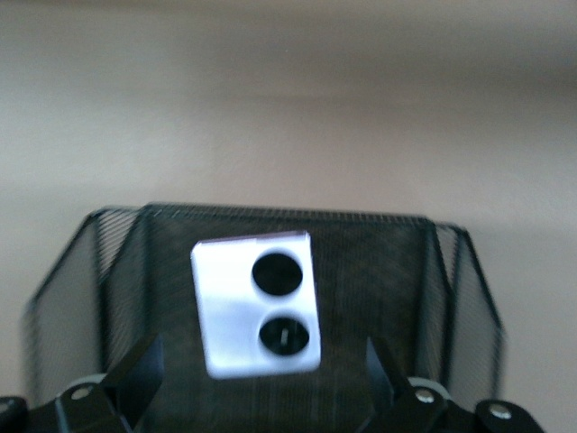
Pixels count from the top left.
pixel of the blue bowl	Not visible
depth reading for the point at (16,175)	300 millimeters
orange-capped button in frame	No
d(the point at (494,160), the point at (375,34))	143 millimeters
